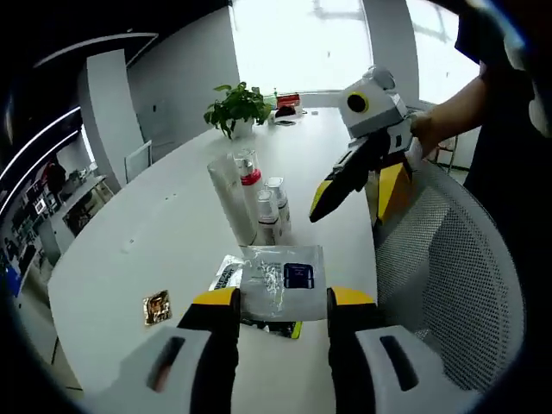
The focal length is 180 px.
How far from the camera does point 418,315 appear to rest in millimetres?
172

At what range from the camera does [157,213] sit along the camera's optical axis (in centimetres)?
48.7

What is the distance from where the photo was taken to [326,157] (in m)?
0.620

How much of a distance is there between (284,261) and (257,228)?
0.595 feet

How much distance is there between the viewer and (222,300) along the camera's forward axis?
8.8 centimetres

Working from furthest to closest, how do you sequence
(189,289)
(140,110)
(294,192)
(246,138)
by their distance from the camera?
(140,110) > (246,138) > (294,192) > (189,289)

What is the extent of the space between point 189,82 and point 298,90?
1.722 meters

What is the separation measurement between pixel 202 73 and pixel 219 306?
3037mm

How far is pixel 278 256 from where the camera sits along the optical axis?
0.461 feet

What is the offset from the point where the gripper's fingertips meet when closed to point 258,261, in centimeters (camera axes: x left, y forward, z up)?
(1.4, 1.3, 0.7)

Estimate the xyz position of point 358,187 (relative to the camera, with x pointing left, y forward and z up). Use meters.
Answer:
(-0.091, 0.198, 0.022)

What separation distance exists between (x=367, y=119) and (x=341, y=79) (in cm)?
236.1

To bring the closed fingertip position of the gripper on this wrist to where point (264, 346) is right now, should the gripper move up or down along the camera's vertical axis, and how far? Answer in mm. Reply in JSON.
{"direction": "down", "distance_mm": 138}

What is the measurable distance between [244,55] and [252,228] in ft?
8.737

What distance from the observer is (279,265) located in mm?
135

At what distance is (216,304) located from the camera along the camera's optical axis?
0.275 feet

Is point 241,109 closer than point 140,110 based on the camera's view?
Yes

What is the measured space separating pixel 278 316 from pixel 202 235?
325mm

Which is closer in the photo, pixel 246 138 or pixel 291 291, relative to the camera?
pixel 291 291

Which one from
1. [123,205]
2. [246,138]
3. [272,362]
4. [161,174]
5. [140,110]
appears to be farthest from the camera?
[140,110]

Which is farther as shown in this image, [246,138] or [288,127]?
[288,127]

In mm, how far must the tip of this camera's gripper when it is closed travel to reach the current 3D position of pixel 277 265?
12

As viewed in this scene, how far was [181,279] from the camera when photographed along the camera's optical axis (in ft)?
0.962

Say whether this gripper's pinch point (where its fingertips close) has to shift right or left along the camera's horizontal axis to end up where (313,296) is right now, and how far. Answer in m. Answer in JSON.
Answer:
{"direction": "right", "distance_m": 0.026}

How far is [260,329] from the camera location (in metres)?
0.212

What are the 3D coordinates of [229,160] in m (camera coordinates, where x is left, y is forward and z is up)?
(0.069, 0.241, 0.063)

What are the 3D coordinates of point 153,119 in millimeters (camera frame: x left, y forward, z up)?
(2394, 2526, 1640)
